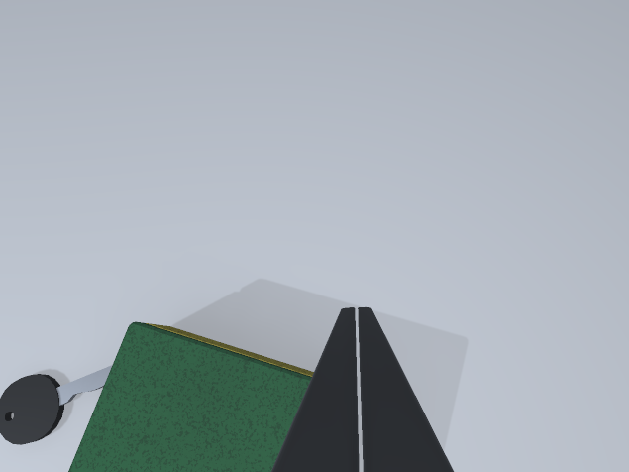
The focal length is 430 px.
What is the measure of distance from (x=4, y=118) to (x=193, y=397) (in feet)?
0.617

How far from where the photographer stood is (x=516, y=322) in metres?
0.172

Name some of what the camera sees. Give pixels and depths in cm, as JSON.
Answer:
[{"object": "key", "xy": [40, 405], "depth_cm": 19.5}, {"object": "sponge", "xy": [189, 407], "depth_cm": 15.9}]

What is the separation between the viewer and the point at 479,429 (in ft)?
0.540

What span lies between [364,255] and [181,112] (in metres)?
0.119

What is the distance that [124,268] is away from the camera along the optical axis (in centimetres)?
20.9

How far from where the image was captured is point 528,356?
0.168 metres

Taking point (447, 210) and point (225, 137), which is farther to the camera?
point (225, 137)

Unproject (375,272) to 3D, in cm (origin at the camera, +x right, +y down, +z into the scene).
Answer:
(2.7, 1.6, 18.8)

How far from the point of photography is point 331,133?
210mm

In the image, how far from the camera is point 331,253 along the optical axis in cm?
19.4

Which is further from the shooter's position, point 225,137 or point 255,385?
point 225,137

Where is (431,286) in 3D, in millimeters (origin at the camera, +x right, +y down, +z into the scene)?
(50, 21, 182)

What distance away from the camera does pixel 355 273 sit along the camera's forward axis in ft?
0.623

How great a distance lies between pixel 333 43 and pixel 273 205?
0.092 meters

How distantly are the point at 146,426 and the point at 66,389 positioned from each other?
5.8 centimetres

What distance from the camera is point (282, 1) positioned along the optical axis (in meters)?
0.236
